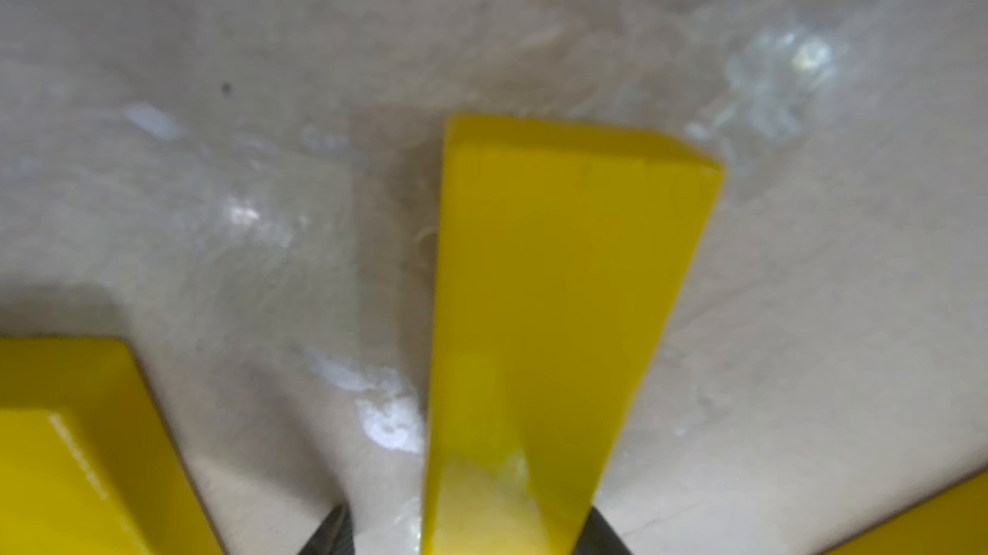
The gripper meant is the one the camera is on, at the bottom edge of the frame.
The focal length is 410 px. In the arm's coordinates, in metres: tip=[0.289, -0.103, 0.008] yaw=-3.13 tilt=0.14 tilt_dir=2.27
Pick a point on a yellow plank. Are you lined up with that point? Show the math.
Yellow plank: pixel (40, 456)
Going straight down, the gripper lands at: (473, 527)
Gap right in the image ≈ -0.061 m
Gap up in the image ≈ 0.046 m
Image right, in the arm's axes = (cos(yaw), sin(yaw)) = (cos(-3.13), sin(-3.13)) = (-1.000, -0.012)
Image up, in the arm's axes = (-sin(yaw), cos(yaw)) = (0.012, -1.000)
Move = gap right × image right + gap up × image up = -0.061 × (-1.000, -0.012) + 0.046 × (0.012, -1.000) = (0.062, -0.045) m
New position = tip + move = (0.289, -0.103) + (0.062, -0.045) = (0.351, -0.148) m
Length of the move = √(0.062² + (-0.045)²) = 0.077 m
Lined up (within 0.02 m)? 0.077 ≥ 0.02, so no
